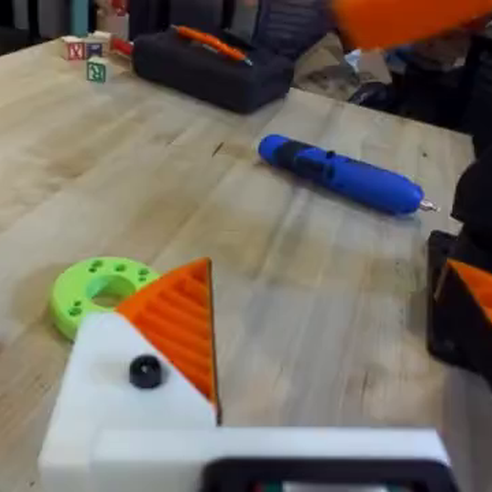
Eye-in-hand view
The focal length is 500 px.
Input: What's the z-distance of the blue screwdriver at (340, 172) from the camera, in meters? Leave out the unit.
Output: 0.592
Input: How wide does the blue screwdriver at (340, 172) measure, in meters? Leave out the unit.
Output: 0.047
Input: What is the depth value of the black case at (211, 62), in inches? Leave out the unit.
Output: 30.1
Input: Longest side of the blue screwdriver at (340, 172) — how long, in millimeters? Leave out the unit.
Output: 230
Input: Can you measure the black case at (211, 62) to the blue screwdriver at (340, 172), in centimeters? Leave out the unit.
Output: 30.5
